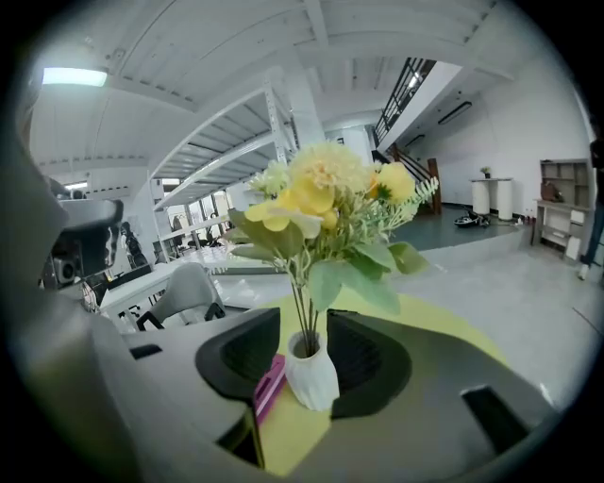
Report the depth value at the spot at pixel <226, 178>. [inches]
55.5
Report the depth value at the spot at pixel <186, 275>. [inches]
28.1
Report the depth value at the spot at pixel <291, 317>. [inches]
13.3
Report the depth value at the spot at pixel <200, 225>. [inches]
47.2
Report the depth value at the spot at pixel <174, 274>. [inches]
27.6
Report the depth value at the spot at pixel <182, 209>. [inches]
183.0
